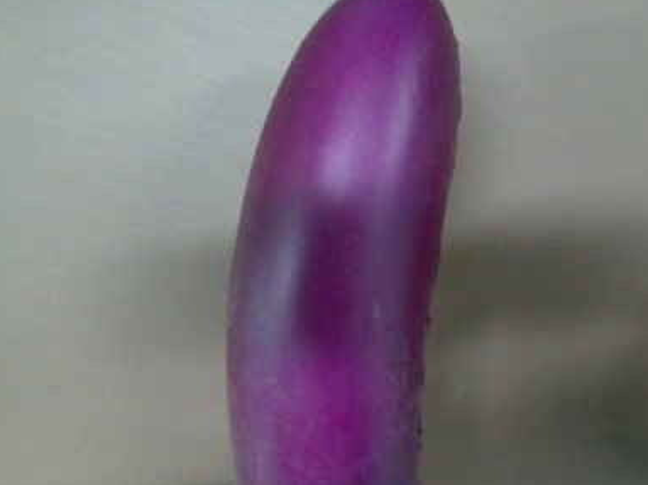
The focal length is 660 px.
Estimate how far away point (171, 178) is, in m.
0.170
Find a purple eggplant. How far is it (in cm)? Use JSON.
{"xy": [335, 257], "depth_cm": 10.2}
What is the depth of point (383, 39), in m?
0.101
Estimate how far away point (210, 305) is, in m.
0.178
